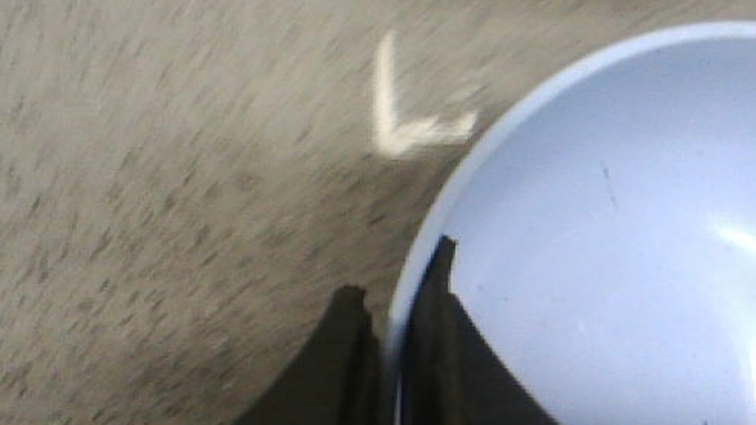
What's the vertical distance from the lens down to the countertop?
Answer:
0.219 meters
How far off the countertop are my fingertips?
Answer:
0.099 meters
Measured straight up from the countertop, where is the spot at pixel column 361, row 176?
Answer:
0.000 meters
